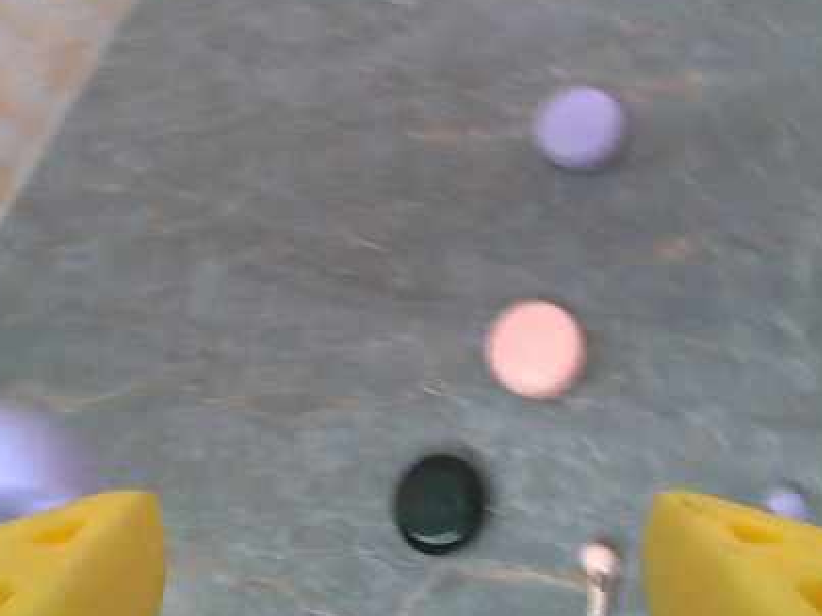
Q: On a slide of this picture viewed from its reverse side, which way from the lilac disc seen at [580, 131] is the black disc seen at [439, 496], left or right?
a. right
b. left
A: a
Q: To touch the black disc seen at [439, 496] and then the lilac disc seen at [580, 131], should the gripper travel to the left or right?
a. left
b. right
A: b
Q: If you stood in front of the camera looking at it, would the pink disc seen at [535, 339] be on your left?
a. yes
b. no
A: a
